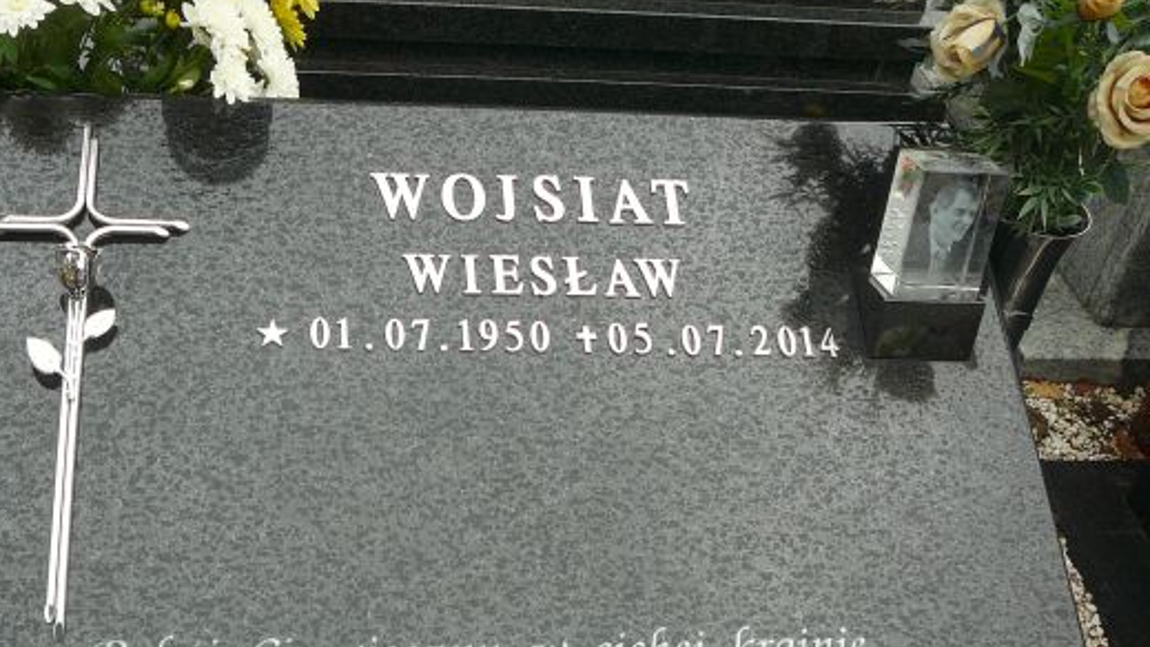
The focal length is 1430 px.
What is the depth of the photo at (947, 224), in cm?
108.3
